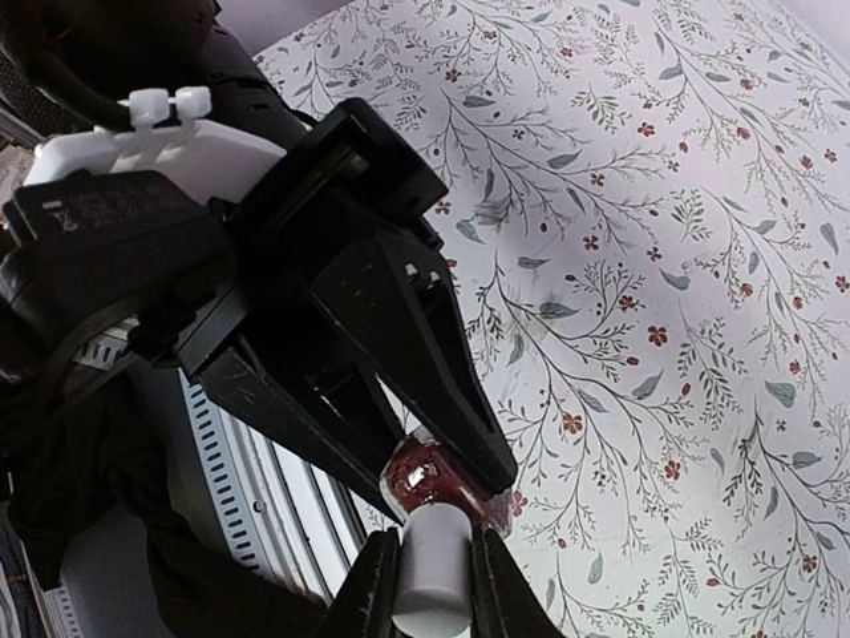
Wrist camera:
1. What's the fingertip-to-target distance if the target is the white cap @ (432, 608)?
Approximately 0.03 m.
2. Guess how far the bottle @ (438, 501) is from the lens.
It's roughly 0.10 m from the lens.
